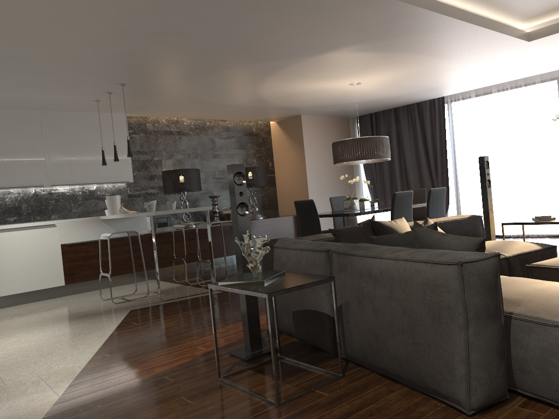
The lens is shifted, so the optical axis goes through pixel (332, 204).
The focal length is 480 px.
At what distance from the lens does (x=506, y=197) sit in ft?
26.6

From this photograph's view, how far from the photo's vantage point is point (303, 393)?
2.45 m

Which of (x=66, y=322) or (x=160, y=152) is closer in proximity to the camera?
(x=66, y=322)

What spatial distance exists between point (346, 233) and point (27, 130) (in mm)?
4976

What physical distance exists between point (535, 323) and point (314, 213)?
3.94 metres

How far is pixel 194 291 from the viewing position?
5782 mm

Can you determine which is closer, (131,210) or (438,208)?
(438,208)

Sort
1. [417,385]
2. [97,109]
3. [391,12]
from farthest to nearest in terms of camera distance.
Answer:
1. [97,109]
2. [391,12]
3. [417,385]

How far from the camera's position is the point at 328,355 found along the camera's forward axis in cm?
303

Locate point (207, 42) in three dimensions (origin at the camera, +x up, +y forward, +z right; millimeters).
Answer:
(1486, 4391, -1138)

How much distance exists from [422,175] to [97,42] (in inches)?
240

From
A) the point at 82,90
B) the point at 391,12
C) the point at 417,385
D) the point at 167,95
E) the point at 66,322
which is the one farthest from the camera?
the point at 167,95

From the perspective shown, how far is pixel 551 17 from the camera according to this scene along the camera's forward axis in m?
5.18

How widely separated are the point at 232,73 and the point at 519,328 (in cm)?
443

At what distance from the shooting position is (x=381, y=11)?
159 inches

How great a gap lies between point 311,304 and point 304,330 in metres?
0.25

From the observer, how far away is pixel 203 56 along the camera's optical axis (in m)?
4.79

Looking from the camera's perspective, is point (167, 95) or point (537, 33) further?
point (167, 95)

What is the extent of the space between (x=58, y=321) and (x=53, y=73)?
2508mm

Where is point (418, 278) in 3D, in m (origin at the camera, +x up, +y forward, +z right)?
(-0.34, 2.24, 0.40)

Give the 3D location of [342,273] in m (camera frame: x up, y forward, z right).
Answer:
(-0.40, 2.78, 0.06)

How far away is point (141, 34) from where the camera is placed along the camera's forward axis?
4047 millimetres

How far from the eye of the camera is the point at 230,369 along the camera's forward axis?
9.69 feet
